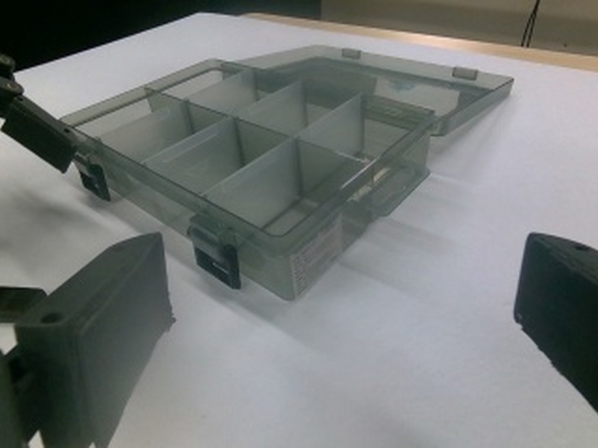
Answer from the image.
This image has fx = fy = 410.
Need depth of the spot at pixel (x=159, y=206) from the camera. No need to be exact. -> 0.21 metres
Does the spot at pixel (x=303, y=64) appear deeper in the image than the spot at pixel (x=70, y=68)? -> no
From the camera, how far is the spot at pixel (x=503, y=120)? No need to be exact. -> 0.29 metres
Seen from the camera, which is farther off, the spot at pixel (x=404, y=51) or the spot at pixel (x=329, y=269)? -> the spot at pixel (x=404, y=51)
At what distance from the camera does the spot at pixel (x=535, y=23) appear? No need to be exact. -> 1.21 metres
how far is the spot at pixel (x=503, y=120) from the spot at pixel (x=404, y=51) in real life
No need to be exact. -> 0.17 metres
